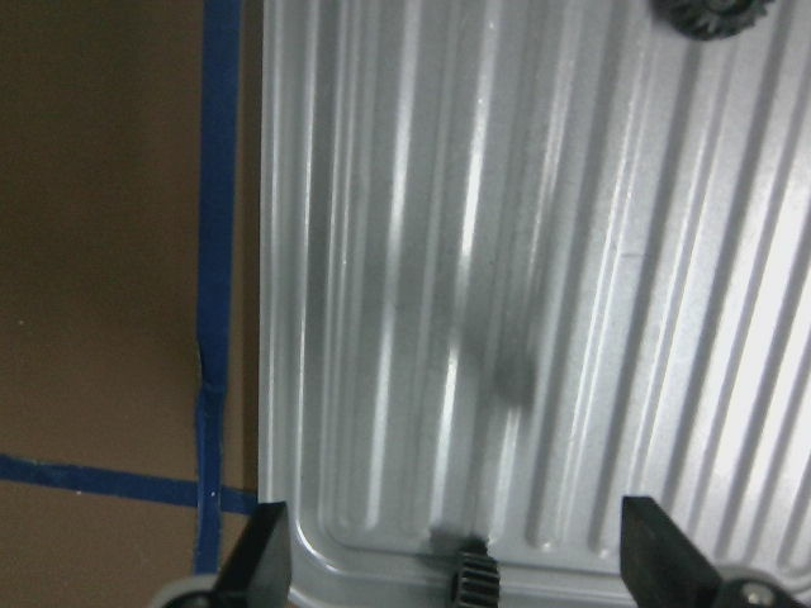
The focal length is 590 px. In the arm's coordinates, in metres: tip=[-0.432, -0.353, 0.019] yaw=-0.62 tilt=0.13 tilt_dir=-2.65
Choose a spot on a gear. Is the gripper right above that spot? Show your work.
Gear: at (477, 583)
Where the gripper would land: (450, 464)
Error right in the picture ≈ 0.008 m
Error up in the picture ≈ -0.039 m
Picture right, in the arm's axes = (cos(yaw), sin(yaw)) = (cos(-0.62), sin(-0.62)) = (0.814, -0.581)
Picture up, in the arm's axes = (-sin(yaw), cos(yaw)) = (0.581, 0.814)
Move = error right * picture right + error up * picture up = 0.008 * (0.814, -0.581) + (-0.039) * (0.581, 0.814) = (-0.016, -0.036) m
Goal = tip + move = (-0.432, -0.353) + (-0.016, -0.036) = (-0.448, -0.389) m
Distance to move = sqrt((-0.016)^2 + (-0.036)^2) = 0.039 m
Lined up (within 0.02 m)? 0.039 >= 0.02, so no
